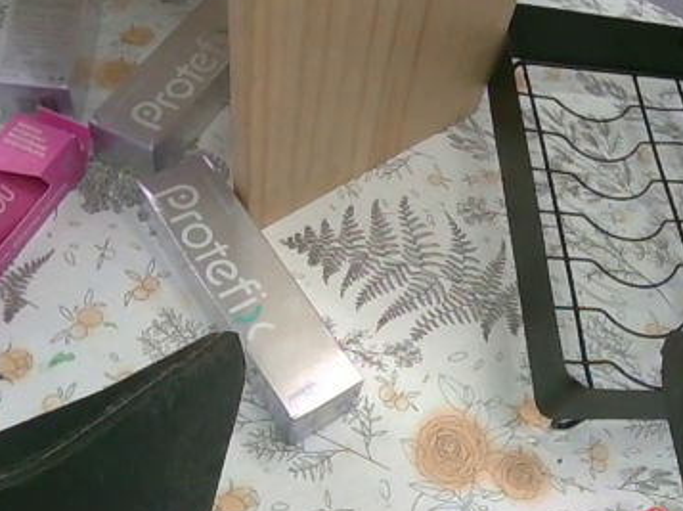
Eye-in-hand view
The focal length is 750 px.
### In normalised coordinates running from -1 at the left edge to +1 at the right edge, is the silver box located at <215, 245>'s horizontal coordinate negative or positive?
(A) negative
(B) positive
A

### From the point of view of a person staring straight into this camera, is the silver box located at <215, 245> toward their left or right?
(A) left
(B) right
B

